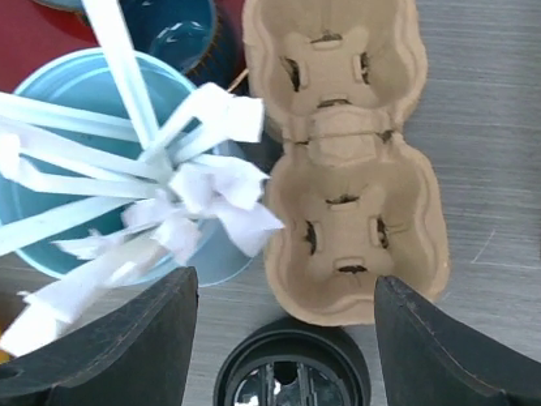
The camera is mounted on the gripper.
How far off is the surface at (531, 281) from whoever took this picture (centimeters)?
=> 33.2 cm or so.
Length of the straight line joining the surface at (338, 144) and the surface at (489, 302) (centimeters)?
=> I get 15.4 cm.
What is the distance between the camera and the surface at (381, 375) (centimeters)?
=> Approximately 33.6 cm.
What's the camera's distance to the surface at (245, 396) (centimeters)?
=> I'd estimate 27.9 cm.
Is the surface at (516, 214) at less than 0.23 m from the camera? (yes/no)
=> no
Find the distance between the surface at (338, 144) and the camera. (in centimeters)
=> Roughly 28.9 cm from the viewpoint.
